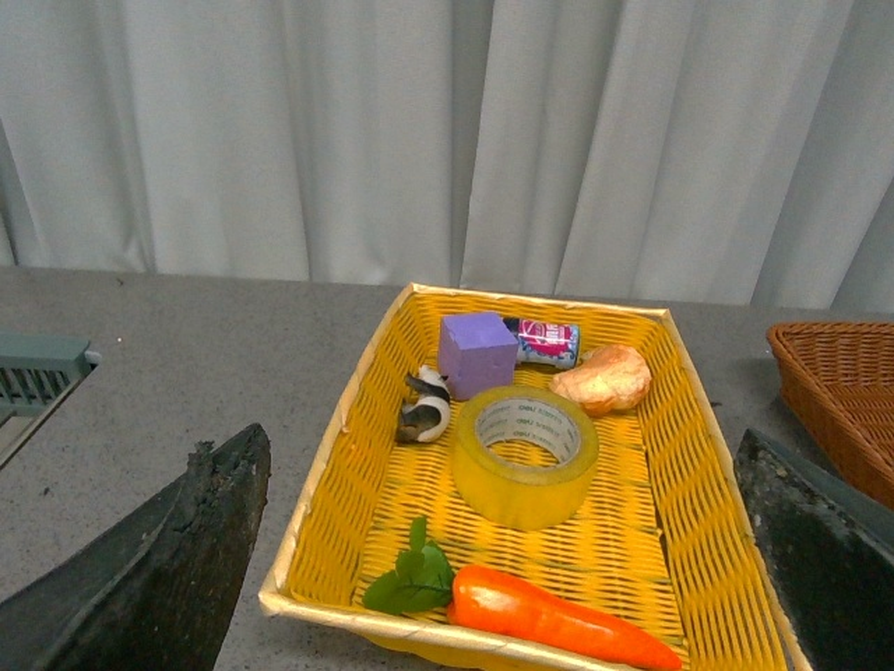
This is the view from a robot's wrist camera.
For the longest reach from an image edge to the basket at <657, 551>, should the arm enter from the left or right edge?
left
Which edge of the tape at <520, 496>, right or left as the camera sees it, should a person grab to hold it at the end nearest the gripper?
left
